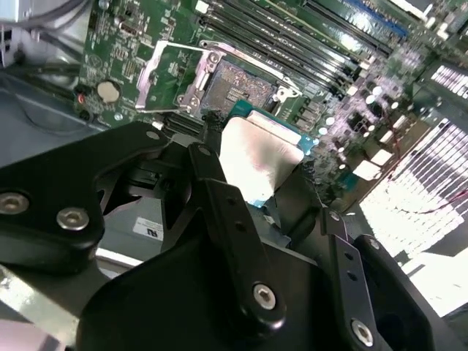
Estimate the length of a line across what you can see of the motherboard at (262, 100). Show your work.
Real size ~ 31.5 cm
Opposite edges: (76, 100), (412, 100)
Size in the image = 412 - 76 = 336 px
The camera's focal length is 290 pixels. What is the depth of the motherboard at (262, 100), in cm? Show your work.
Depth = focal length * real size / size in the image = 290 * 31.5 / 336 = 27.2 cm
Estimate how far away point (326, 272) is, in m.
0.086
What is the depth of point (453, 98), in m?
0.237
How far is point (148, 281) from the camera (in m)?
0.060
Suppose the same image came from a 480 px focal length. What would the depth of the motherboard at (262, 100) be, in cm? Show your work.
Depth = focal length * real size / size in the image = 480 * 31.5 / 336 = 45.0 cm
